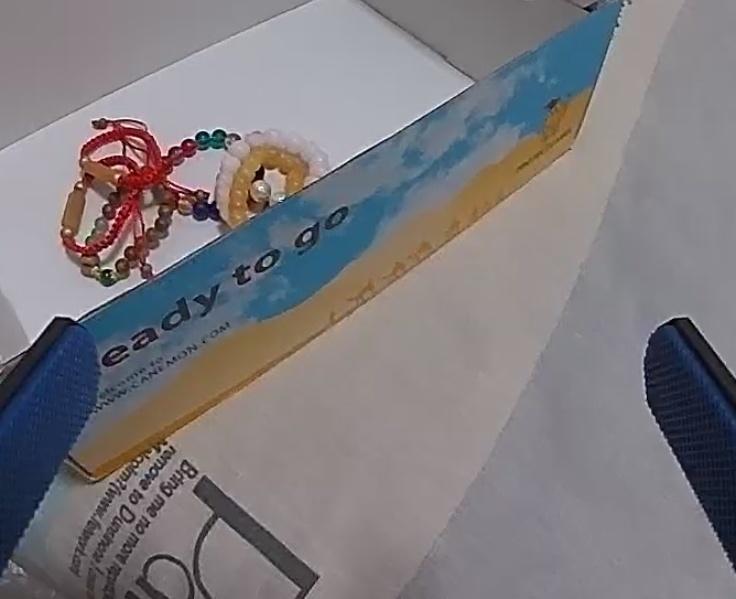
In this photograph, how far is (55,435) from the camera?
0.314ft

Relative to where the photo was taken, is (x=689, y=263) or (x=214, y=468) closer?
(x=214, y=468)

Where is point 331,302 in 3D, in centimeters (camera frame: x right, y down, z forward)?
(-1.7, 0.2, 31.6)

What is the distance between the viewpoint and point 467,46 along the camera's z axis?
1.393ft

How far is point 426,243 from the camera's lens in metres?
0.347

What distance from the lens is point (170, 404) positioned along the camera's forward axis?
279mm

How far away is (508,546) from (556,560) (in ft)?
0.078

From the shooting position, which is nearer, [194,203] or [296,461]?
[296,461]

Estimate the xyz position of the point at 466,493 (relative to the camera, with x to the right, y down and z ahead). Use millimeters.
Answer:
(43, 90, 299)

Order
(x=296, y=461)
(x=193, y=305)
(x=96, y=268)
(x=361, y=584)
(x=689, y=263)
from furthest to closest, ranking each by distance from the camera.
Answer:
(x=689, y=263) → (x=96, y=268) → (x=296, y=461) → (x=361, y=584) → (x=193, y=305)

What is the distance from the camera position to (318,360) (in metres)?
0.328

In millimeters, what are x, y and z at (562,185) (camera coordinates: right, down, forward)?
(118, -66, 397)

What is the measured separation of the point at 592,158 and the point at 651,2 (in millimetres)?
236

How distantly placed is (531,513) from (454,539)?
0.038m

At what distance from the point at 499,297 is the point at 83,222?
0.233m

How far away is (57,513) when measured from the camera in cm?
29.3

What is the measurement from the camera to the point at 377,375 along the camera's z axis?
0.327 metres

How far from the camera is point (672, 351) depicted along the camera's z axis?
0.103 meters

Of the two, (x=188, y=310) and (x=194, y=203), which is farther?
(x=194, y=203)

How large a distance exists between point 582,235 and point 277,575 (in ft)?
0.808

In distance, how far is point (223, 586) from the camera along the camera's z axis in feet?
0.908

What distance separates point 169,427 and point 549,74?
0.801 feet

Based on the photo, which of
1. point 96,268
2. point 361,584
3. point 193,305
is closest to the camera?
point 193,305
